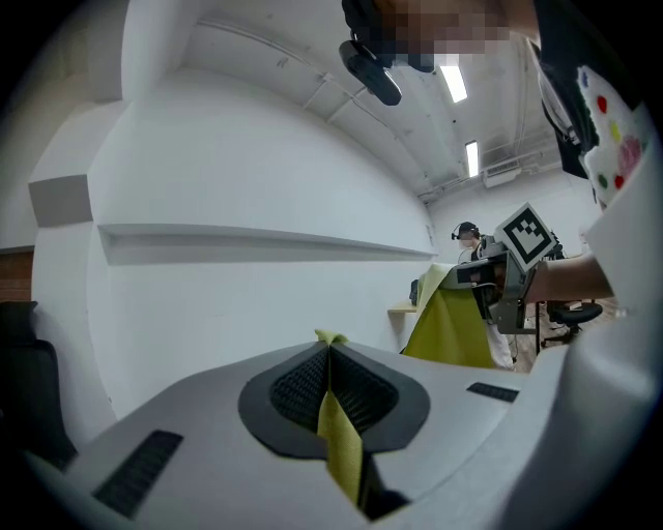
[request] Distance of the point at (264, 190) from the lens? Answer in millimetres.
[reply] 836 mm
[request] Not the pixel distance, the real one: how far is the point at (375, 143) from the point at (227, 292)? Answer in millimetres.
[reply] 2650 mm
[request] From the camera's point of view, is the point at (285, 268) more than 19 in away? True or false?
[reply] true
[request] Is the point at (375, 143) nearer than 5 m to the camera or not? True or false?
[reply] true
